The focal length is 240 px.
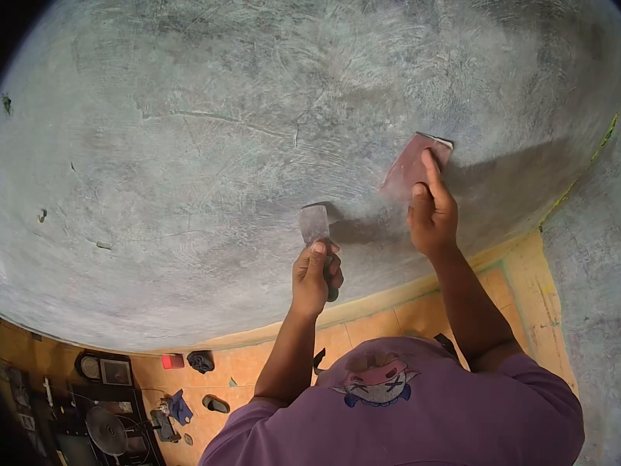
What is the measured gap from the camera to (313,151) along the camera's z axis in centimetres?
23.9

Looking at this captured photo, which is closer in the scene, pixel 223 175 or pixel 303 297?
pixel 223 175

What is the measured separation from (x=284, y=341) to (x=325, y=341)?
1.066m

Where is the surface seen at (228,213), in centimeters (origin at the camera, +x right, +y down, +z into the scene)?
(-10.7, -2.5, 29.9)

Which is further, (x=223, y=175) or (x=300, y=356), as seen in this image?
(x=300, y=356)

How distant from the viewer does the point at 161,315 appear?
0.630m

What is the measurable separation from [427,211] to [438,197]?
0.026 m

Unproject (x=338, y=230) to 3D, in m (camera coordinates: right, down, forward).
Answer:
(0.046, -0.005, 0.396)

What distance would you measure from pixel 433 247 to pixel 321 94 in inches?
9.32

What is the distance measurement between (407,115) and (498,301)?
57.58 inches

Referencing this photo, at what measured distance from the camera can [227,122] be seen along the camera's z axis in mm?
186

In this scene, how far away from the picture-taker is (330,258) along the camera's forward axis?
35.5cm

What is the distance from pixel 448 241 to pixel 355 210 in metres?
0.146

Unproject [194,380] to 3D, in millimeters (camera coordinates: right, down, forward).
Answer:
(-977, 1176, 1508)

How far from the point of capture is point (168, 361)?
1.514 meters

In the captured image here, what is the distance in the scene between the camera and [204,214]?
0.289m

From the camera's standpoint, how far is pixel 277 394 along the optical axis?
0.334 meters

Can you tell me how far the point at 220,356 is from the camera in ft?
4.943

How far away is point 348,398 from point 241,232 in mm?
268

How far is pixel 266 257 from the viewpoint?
1.421 ft
